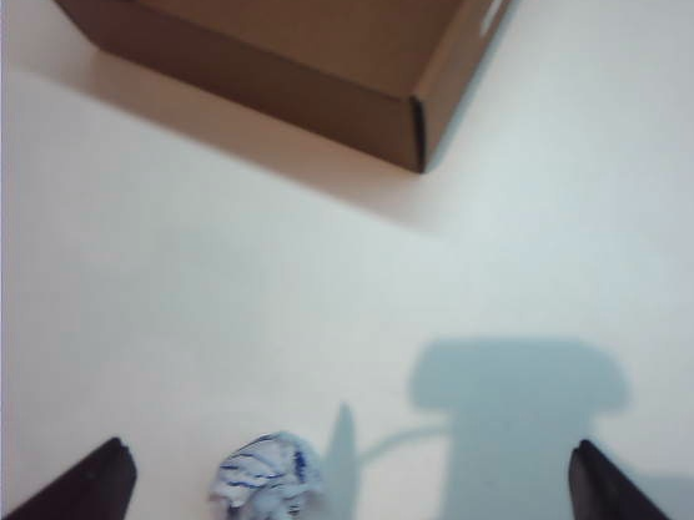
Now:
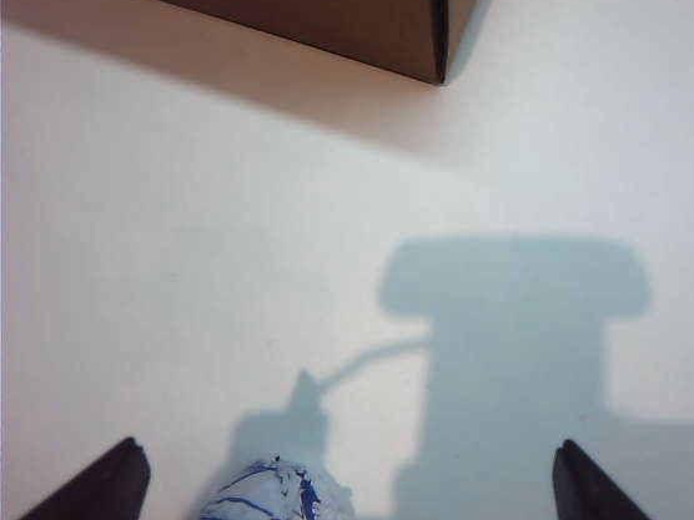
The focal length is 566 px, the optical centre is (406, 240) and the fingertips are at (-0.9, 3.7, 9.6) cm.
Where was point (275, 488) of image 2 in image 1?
[277, 450]
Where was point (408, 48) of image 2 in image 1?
[397, 147]
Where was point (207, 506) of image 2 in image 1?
[226, 460]
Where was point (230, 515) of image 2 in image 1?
[243, 464]
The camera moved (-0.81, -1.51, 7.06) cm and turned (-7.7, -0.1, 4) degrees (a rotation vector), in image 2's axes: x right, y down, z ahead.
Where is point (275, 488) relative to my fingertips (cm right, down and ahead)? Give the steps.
In image 1: (277, 450)
Lens distortion: small
Without the rotation = (277, 450) rotated by (7.7, 0.1, -4) degrees = (295, 375)
Disparity in y = 375 - 488 = -113 px
Pixels from centre = 375 - 240 = 135 px
Depth = (focal length * move down - pixels from centre * move ahead) / disparity = (566 * (-1.51) - 135 * 7.06) / (-113) = (-854.66 - 953.1) / (-113) = -1807.76 / (-113) = 16.0 cm
Right of the camera = (x - centre x) * depth / focal length = (275 - 406) * 16.0 / 566 = -3.7 cm
Down from the camera = (y - centre y) * depth / focal length = (488 - 240) * 16.0 / 566 = 7.0 cm
From the fingertips = (right, down, depth) - fingertips = (-3.7, 7.0, 16.0) - (-0.9, 3.7, 9.6) = (-2.8, 3.3, 6.4) cm
Between the fingers? no
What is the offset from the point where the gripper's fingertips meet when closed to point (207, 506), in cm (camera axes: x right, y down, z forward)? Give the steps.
In image 1: (226, 460)
Lens distortion: small
Without the rotation = (226, 460) rotated by (7.7, 0.1, -4) degrees = (247, 388)
Disparity in y = 388 - 506 = -118 px
Pixels from centre = 388 - 240 = 148 px
Depth = (focal length * move down - pixels from centre * move ahead) / disparity = (566 * (-1.51) - 148 * 7.06) / (-118) = (-854.66 - 1044.88) / (-118) = -1899.54 / (-118) = 16.1 cm
Right of the camera = (x - centre x) * depth / focal length = (207 - 406) * 16.1 / 566 = -5.7 cm
Down from the camera = (y - centre y) * depth / focal length = (506 - 240) * 16.1 / 566 = 7.6 cm
From the fingertips = (right, down, depth) - fingertips = (-5.7, 7.6, 16.1) - (-0.9, 3.7, 9.6) = (-4.8, 3.9, 6.5) cm
Between the fingers? no
